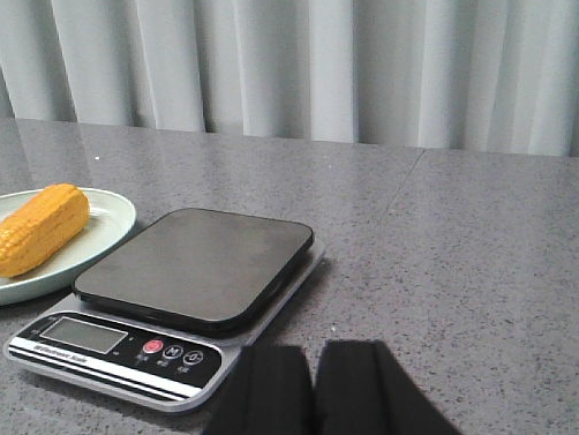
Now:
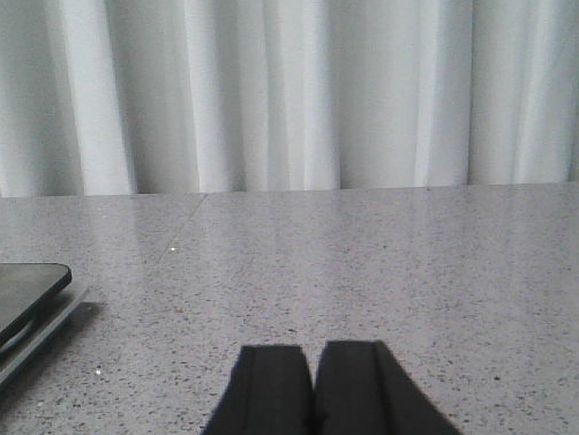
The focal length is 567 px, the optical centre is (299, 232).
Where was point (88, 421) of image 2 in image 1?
hidden
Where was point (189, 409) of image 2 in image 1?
hidden
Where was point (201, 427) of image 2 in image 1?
hidden
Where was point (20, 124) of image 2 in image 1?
[264, 70]
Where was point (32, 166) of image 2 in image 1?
[270, 109]
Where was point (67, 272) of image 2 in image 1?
[311, 234]
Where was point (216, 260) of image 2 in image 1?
[434, 229]
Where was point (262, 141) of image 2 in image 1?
[489, 99]
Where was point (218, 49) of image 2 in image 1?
[458, 3]
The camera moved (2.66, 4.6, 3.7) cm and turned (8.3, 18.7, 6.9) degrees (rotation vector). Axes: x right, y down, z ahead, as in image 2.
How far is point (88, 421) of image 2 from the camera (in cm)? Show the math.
In image 1: hidden, so can't triangulate
Depth ~ 28.9 cm
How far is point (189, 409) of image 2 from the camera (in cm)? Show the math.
In image 1: hidden, so can't triangulate
Depth ~ 29.6 cm
